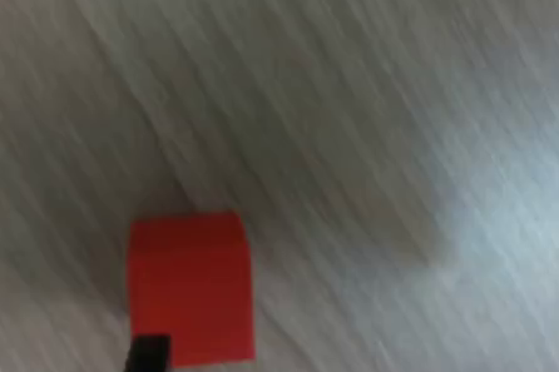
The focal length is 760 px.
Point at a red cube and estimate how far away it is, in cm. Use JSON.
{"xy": [189, 276], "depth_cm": 15.6}
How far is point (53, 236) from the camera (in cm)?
17.9
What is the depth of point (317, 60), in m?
0.181
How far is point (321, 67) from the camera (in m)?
0.181
